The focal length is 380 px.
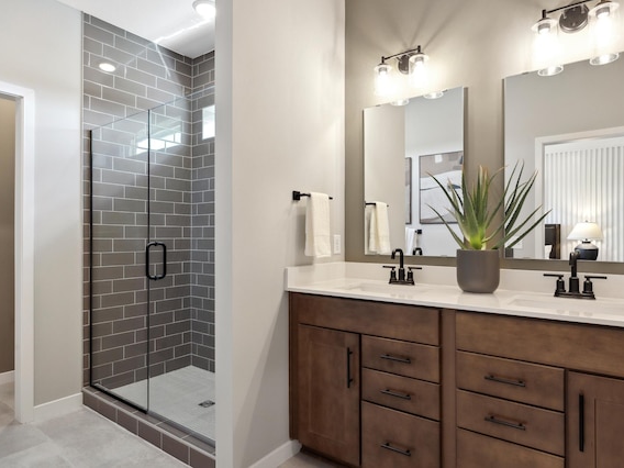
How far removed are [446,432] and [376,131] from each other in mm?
1722

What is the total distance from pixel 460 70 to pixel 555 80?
0.49 meters

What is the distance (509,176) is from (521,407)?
1125mm

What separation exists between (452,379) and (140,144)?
272 centimetres

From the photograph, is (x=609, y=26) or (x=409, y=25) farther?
(x=409, y=25)

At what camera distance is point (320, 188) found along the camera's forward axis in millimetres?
2345

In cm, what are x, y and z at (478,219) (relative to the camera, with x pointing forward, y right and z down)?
(187, 82, -7)

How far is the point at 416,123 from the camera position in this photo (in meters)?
2.27

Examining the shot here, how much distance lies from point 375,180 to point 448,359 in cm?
125

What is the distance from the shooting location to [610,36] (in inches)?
66.8

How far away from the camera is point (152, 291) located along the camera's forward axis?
3078 millimetres

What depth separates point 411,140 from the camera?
2296 mm

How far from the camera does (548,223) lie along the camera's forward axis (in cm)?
185

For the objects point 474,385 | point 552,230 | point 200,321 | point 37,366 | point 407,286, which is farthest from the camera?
point 200,321

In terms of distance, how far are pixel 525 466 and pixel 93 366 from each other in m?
2.87

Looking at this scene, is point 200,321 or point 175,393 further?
point 200,321

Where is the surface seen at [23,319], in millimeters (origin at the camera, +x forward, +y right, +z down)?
(2555, -1883, 556)

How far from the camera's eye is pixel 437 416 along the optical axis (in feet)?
5.14

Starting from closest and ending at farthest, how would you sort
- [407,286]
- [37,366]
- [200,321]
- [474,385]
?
[474,385]
[407,286]
[37,366]
[200,321]

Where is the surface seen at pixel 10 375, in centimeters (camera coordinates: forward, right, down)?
(331, -255, 119)

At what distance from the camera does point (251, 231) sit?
189cm

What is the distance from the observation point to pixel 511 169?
1.95m
